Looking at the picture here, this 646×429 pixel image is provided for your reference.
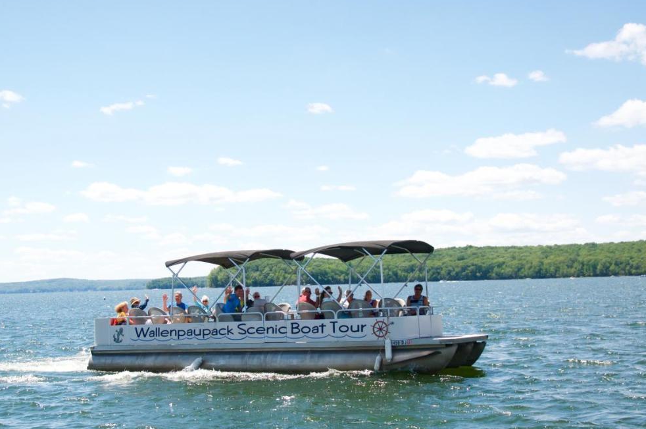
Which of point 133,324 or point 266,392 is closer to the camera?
point 266,392

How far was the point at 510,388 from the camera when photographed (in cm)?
1991

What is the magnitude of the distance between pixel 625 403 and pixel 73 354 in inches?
939

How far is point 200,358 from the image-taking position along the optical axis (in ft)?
74.7

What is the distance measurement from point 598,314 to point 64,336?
3580cm

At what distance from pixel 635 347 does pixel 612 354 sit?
3006 mm

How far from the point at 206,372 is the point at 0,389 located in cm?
650

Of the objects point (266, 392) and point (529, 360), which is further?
point (529, 360)

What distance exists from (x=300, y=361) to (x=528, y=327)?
22.7 meters

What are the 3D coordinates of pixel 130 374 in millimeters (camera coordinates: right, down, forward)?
(-6536, 5449, 23215)

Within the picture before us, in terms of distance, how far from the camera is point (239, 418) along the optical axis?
16.5m

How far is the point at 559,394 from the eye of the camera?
18.9 meters

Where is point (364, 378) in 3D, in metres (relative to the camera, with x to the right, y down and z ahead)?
(1.22, 4.88, 20.55)

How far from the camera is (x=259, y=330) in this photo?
2243cm

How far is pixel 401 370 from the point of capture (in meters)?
21.1

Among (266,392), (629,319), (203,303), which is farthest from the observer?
(629,319)

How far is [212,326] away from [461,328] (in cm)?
2054

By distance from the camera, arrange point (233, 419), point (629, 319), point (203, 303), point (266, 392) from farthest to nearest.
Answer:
point (629, 319)
point (203, 303)
point (266, 392)
point (233, 419)

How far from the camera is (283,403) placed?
17.9 meters

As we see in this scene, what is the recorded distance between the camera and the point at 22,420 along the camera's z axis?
17.1 meters

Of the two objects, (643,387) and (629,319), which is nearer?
(643,387)

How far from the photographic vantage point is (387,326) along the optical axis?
69.4 ft

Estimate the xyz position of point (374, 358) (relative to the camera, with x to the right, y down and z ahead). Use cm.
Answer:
(156, 437, 2105)
